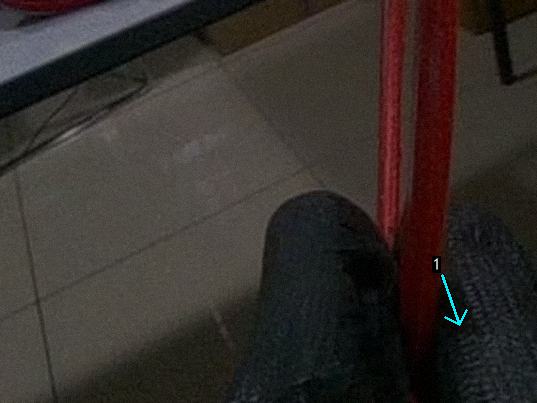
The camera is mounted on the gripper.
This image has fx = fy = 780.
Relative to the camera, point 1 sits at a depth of 6.8 centimeters.
